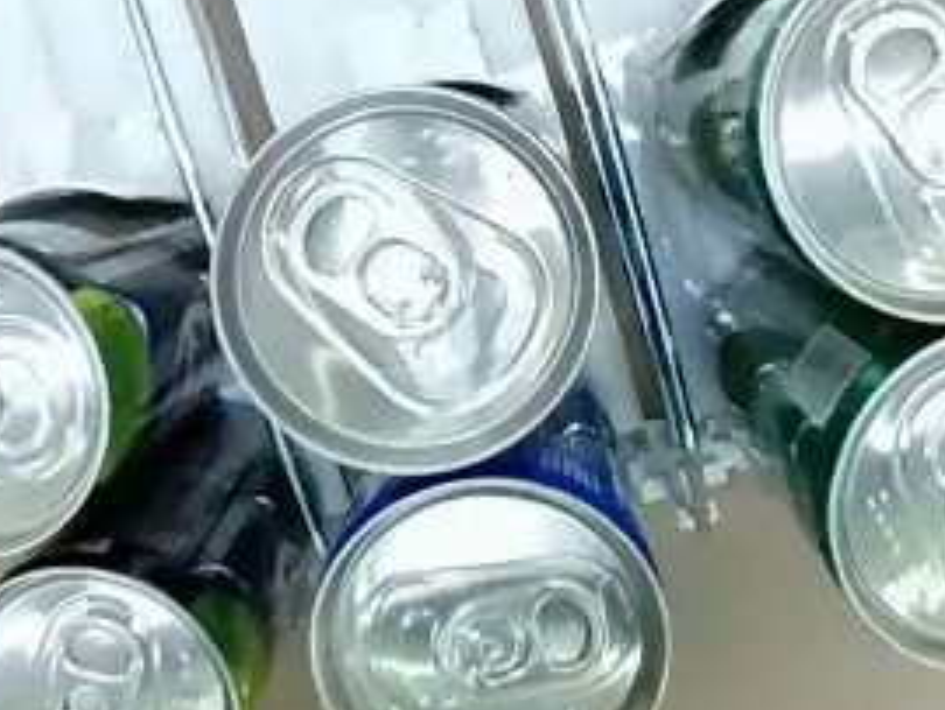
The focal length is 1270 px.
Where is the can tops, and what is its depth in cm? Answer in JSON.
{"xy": [400, 274], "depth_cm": 16.2}
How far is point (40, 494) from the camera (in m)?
0.192
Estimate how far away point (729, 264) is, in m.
0.289
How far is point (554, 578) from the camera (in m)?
0.175
